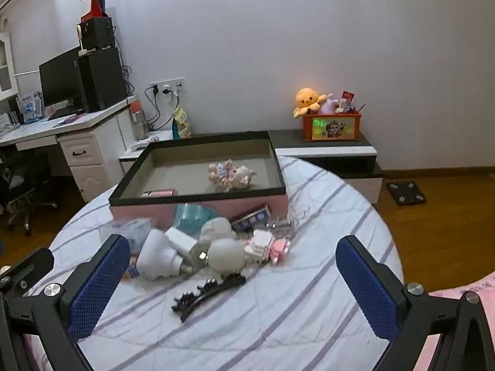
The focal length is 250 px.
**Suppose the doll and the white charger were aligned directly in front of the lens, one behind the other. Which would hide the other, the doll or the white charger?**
The white charger

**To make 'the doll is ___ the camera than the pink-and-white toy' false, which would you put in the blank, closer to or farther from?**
Closer to

